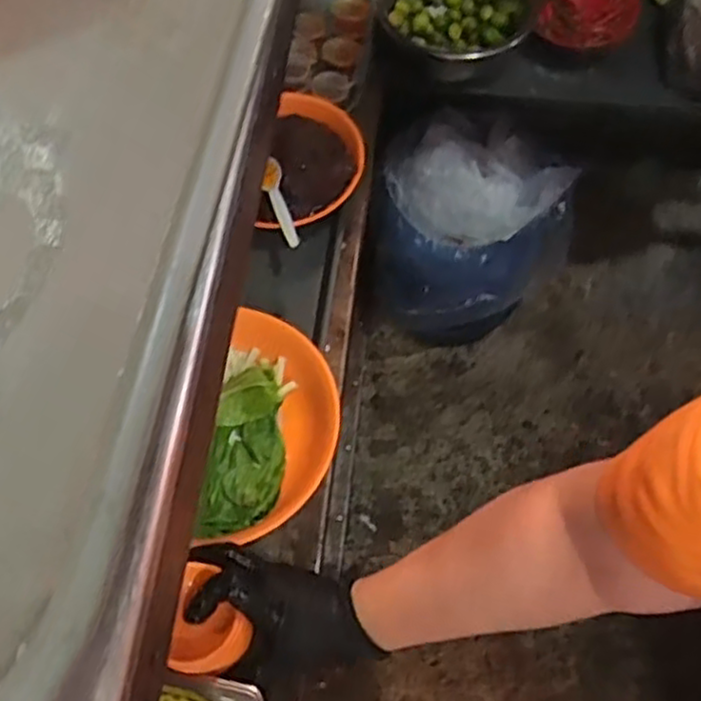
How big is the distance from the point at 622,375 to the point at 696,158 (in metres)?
0.47

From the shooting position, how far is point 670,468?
0.36 metres

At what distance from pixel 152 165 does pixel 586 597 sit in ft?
1.24

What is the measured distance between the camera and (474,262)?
102.1 cm

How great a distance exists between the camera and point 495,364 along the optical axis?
4.106 feet

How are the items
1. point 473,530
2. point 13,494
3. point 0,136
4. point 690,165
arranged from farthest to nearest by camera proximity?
point 690,165 > point 473,530 > point 0,136 > point 13,494

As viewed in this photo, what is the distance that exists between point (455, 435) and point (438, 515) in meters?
0.14

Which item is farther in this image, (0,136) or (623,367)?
(623,367)

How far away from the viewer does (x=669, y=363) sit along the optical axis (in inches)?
48.50

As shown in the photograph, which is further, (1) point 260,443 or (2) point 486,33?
(2) point 486,33

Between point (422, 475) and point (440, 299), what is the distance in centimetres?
29.8

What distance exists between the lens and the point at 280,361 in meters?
0.68

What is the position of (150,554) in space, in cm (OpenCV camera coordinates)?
(-4.4, 4.5, 16.0)

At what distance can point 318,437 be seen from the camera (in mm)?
644

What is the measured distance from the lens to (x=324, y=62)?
864mm

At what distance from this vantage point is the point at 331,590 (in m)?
0.56

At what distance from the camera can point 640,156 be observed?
130.9 cm

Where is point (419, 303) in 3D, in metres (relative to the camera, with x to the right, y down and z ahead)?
(0.103, -0.071, 1.078)

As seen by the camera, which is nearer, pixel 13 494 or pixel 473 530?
pixel 13 494

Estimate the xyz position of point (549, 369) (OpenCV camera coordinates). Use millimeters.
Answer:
(345, 32, 1258)

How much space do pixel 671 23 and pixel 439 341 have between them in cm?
61.2

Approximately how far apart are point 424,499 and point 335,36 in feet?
2.28

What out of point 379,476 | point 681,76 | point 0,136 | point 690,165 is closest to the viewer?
point 0,136
